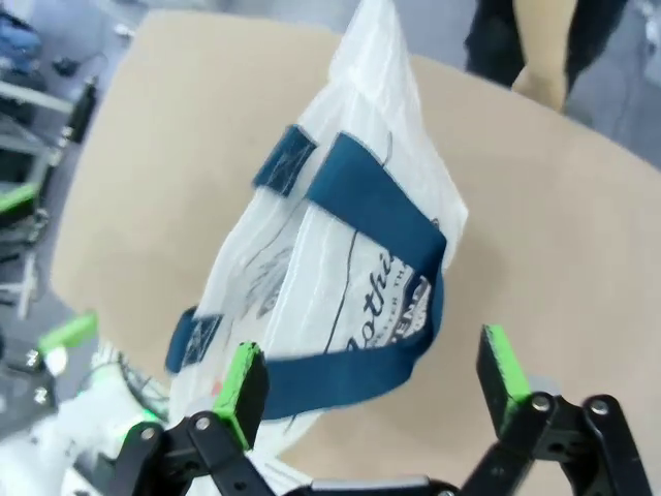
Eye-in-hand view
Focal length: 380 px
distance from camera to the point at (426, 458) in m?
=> I'd say 0.437 m.
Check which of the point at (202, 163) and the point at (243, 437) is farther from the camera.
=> It would be the point at (202, 163).
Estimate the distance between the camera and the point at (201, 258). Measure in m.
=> Close to 0.547 m.
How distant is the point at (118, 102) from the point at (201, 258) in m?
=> Around 0.395 m.
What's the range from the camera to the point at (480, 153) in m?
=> It's 0.425 m away.
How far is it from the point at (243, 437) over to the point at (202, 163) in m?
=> approx 0.517 m
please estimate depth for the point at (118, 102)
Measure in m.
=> It's about 0.631 m away.
